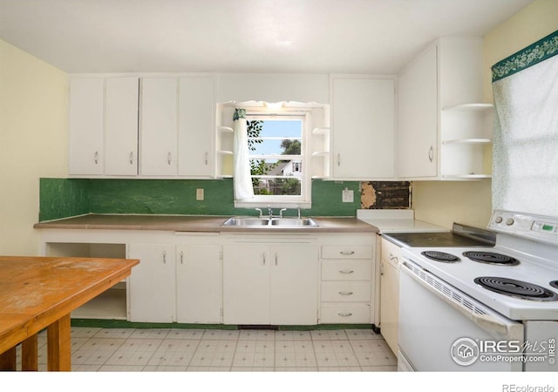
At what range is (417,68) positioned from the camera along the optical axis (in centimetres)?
226

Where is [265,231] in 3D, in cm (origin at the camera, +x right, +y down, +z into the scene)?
(-11, 30, 230)

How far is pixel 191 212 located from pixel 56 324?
1837mm

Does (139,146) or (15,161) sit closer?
(15,161)

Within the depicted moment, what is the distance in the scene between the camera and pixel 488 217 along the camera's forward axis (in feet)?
6.23

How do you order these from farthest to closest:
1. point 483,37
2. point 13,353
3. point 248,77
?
point 248,77 > point 483,37 > point 13,353

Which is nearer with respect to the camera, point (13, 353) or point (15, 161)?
point (13, 353)

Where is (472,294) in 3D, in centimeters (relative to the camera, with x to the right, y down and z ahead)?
(78, 40, 110)

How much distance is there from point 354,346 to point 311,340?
13.4 inches

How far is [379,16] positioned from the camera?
1728mm

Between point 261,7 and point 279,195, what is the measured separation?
1783mm

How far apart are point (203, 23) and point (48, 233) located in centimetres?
218

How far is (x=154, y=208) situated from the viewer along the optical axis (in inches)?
117

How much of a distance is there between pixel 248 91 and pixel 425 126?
5.18 feet

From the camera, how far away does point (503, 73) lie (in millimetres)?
1727

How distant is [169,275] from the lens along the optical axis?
235cm

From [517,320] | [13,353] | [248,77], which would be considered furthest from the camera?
[248,77]

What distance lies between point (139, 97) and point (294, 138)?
5.22ft

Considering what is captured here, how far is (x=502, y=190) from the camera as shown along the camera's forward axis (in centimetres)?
171

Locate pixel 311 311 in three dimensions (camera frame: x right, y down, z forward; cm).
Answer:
(28, 99, 233)

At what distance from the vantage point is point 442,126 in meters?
1.97

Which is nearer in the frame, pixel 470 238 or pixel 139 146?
pixel 470 238

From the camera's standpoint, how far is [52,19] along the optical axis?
1.80 m
